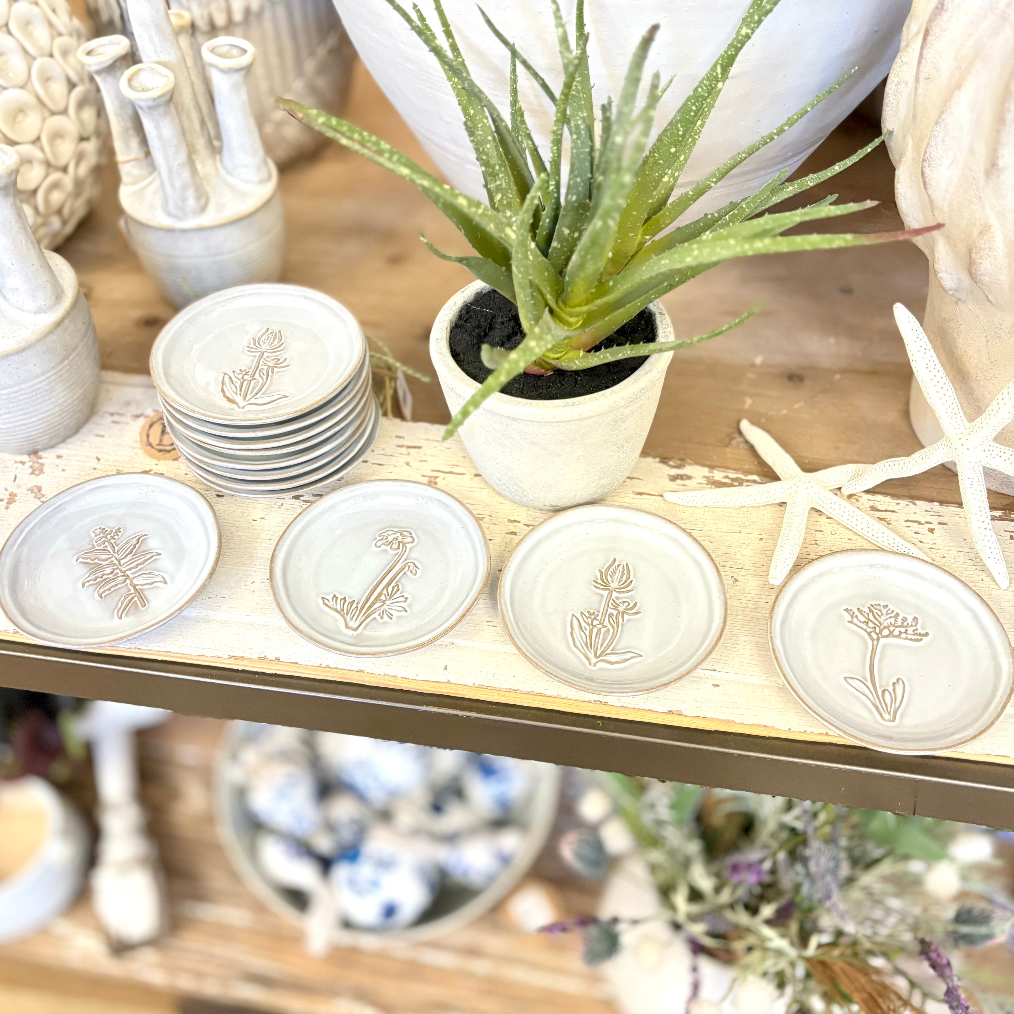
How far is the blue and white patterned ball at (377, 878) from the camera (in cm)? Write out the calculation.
Edges: (328, 877), (438, 877)
Actual size ≈ 10.9 cm
Size in the image = 438 - 328 = 110 px
Focal length ≈ 910 px
Distance from the camera = focal length × actual size / size in the image = 910 × 10.9 / 110 = 90.2 cm
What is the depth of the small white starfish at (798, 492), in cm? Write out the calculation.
Edges: (745, 420), (916, 557)
Actual size ≈ 13.8 cm
Size in the image = √((916 - 745)² + (557 - 420)²) = 219 px
Distance from the camera = focal length × actual size / size in the image = 910 × 13.8 / 219 = 57.3 cm
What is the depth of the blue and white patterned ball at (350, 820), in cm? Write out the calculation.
Edges: (337, 788), (356, 844)
Actual size ≈ 6.1 cm
Size in the image = √((356 - 337)² + (844 - 788)²) = 59 px
Distance from the camera = focal length × actual size / size in the image = 910 × 6.1 / 59 = 94.1 cm
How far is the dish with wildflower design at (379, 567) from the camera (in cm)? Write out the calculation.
Edges: (270, 567), (489, 567)
Actual size ≈ 13.2 cm
Size in the image = 489 - 270 = 219 px
Distance from the camera = focal length × actual size / size in the image = 910 × 13.2 / 219 = 54.8 cm
